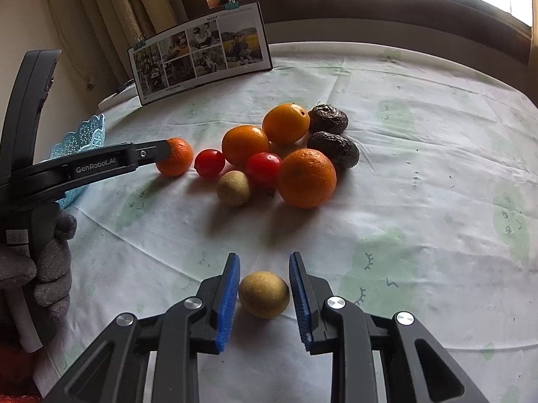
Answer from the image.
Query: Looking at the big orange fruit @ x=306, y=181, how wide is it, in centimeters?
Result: 3.8cm
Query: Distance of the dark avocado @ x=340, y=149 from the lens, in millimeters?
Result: 150mm
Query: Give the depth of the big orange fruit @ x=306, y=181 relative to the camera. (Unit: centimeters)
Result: 13.8cm
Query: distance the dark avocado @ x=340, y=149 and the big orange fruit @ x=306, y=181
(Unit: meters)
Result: 0.037m
